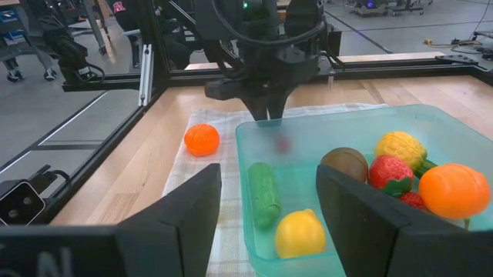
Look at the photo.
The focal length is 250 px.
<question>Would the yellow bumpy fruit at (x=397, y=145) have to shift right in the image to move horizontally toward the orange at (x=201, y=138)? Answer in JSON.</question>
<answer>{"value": "no"}</answer>
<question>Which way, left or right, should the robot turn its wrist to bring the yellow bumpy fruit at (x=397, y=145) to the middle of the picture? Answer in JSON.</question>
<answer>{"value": "right"}</answer>
